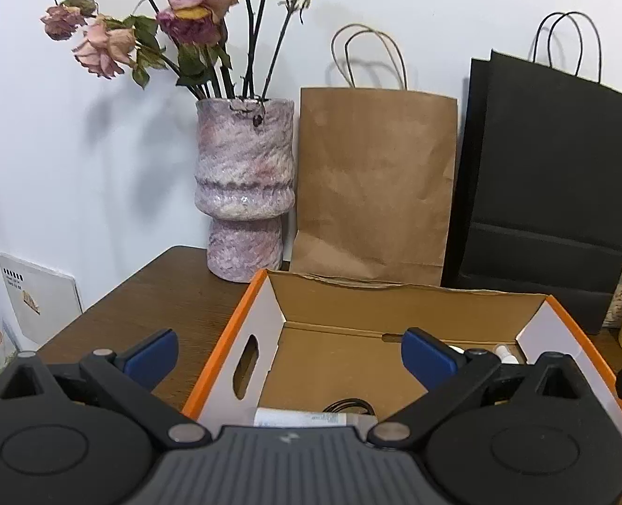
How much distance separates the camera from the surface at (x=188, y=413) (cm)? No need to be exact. 17 cm
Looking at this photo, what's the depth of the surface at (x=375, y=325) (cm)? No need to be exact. 36 cm
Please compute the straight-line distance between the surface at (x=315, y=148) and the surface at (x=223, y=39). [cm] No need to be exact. 18 cm
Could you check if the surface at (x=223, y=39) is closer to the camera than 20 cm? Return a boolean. false
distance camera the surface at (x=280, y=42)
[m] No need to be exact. 0.41 m
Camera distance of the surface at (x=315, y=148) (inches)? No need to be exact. 17 in
